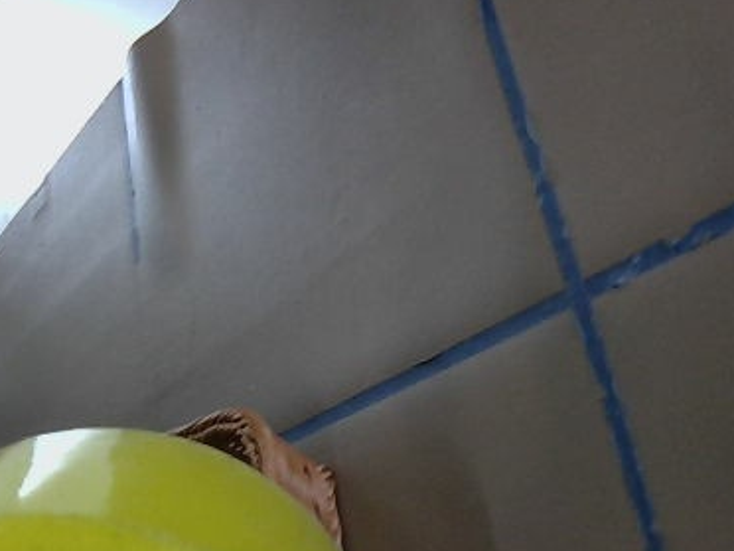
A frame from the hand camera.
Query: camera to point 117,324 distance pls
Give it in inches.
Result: 31.0
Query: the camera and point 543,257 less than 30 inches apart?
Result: Yes.
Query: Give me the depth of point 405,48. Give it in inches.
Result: 21.0
